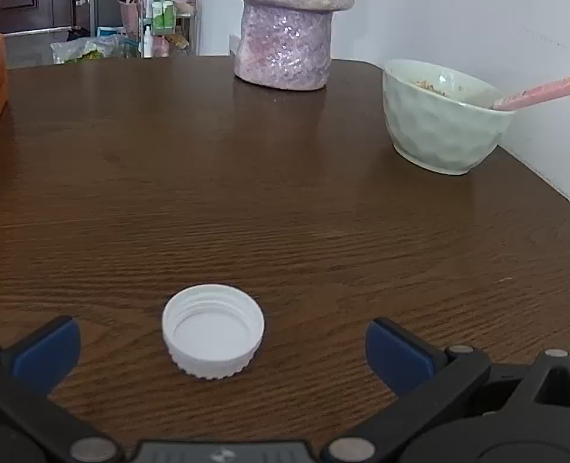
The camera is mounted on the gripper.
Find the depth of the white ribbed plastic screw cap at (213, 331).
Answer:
Roughly 16.9 centimetres.
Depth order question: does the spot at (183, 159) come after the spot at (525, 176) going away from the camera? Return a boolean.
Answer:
False
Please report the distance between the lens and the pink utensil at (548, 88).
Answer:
Roughly 27.5 centimetres.
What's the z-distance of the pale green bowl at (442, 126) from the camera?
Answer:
Roughly 31.0 centimetres.
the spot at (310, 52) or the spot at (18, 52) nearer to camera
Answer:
The spot at (310, 52).
